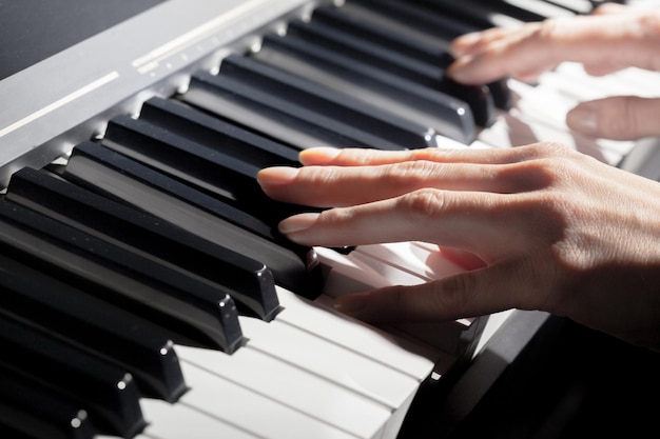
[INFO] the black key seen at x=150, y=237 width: 10 millimeters
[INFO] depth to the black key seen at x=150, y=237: 406 millimeters
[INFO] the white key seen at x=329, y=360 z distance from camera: 386 millimeters
